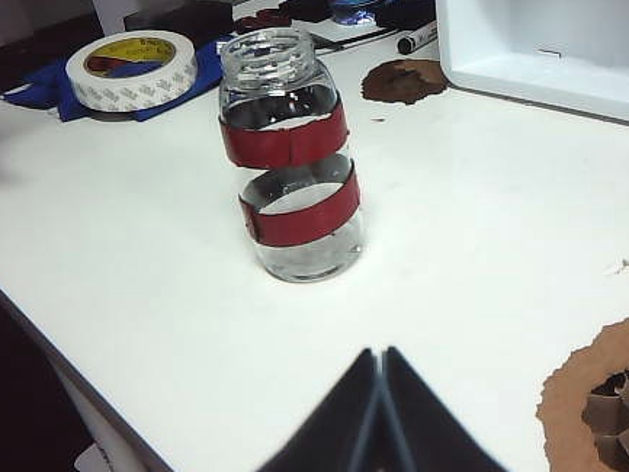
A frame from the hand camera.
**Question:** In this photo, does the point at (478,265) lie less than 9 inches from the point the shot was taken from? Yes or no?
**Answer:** No.

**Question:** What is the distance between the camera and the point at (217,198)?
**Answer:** 18.3 inches.

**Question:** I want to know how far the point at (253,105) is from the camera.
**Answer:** 12.3 inches.

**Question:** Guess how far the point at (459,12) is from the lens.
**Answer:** 19.9 inches.

